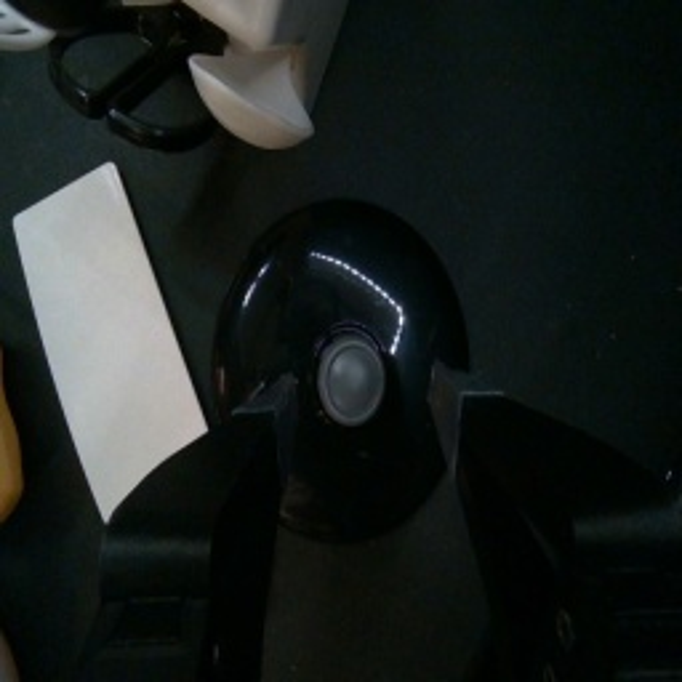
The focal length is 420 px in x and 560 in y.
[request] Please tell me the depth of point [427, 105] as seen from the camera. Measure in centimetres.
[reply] ~17.9 centimetres
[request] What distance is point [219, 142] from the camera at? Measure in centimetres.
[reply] ~17.1 centimetres
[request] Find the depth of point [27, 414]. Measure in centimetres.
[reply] ~16.9 centimetres
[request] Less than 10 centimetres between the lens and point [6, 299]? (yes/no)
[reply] no
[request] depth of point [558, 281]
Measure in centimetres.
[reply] ~18.6 centimetres
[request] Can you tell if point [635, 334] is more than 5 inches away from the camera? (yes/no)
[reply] yes
